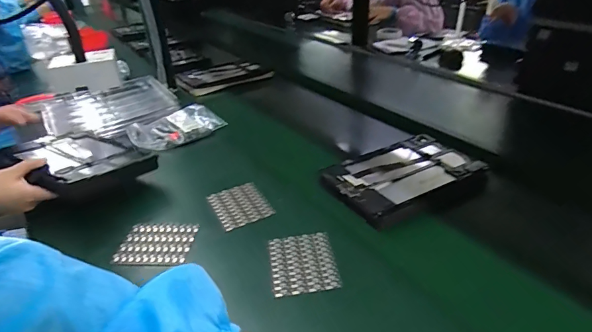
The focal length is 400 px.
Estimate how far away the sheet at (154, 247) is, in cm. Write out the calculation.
Edge pixels: (111, 263), (198, 225)
Real size ≈ 13.4 cm
Size in the image = √((198 − 111)² + (263 − 225)²) = 95 px
Depth = focal length × real size ÷ size in the image = 400 × 13.4 ÷ 95 = 56.4 cm
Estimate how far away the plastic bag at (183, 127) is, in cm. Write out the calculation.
Edge pixels: (131, 143), (216, 114)
Real size ≈ 19.5 cm
Size in the image = √((216 − 131)² + (143 − 114)²) = 90 px
Depth = focal length × real size ÷ size in the image = 400 × 19.5 ÷ 90 = 86.7 cm
